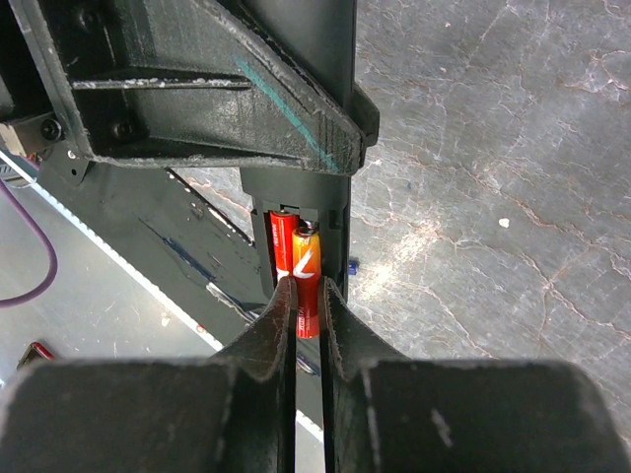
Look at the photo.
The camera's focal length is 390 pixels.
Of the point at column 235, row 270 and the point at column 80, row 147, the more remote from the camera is the point at column 235, row 270.
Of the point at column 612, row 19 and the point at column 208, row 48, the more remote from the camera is the point at column 612, row 19.
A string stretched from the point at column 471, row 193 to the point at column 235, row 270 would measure 0.212 m.
